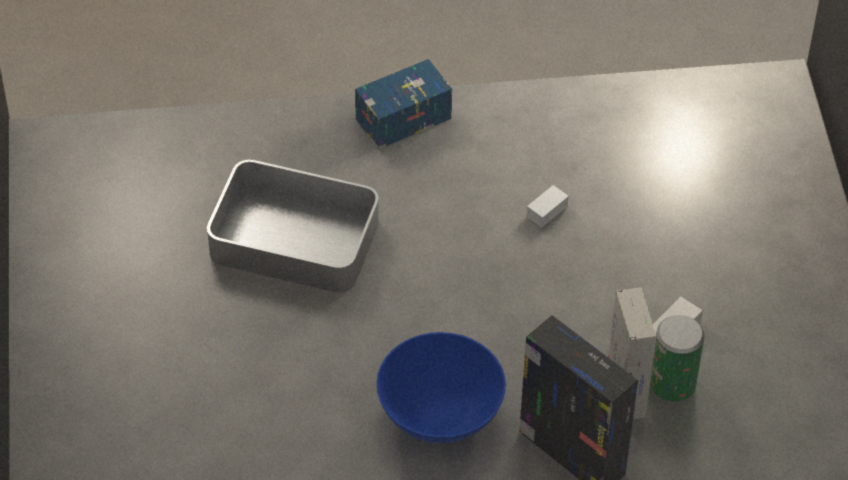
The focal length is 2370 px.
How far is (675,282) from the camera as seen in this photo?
3.462 meters

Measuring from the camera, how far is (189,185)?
357.1cm

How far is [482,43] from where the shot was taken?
463.9 centimetres

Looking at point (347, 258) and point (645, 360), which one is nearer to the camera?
point (645, 360)

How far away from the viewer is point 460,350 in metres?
3.325

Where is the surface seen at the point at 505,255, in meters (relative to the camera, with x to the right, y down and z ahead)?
(0.120, 0.023, 3.491)

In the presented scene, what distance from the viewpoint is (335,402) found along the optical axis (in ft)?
10.890

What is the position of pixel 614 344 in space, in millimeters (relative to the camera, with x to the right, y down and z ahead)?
(263, 144, 3270)

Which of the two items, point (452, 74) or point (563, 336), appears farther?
point (452, 74)

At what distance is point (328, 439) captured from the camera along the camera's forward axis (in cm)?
327.9

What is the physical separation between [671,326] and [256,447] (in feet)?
1.954

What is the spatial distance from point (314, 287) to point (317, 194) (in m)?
0.164

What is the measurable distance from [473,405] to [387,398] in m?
0.123

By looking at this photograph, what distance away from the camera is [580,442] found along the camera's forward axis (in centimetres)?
317.7

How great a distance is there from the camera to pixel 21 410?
10.844 ft

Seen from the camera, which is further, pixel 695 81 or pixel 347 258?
pixel 695 81

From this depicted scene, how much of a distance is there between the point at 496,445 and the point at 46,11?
1.800 metres
